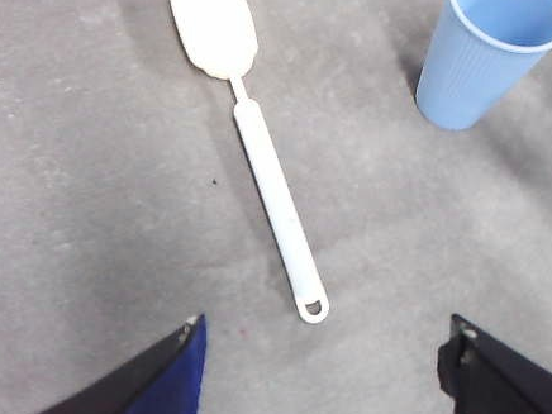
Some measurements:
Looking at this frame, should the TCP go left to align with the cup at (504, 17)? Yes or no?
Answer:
No
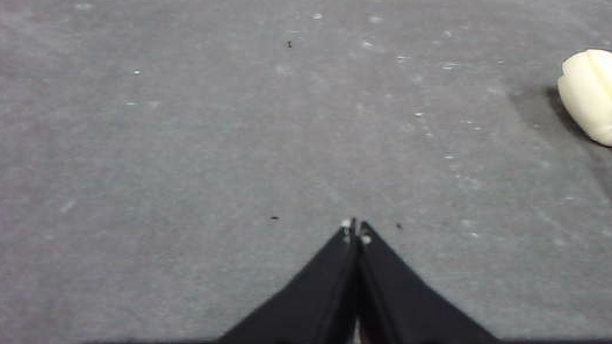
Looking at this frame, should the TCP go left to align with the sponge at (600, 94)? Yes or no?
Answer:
No
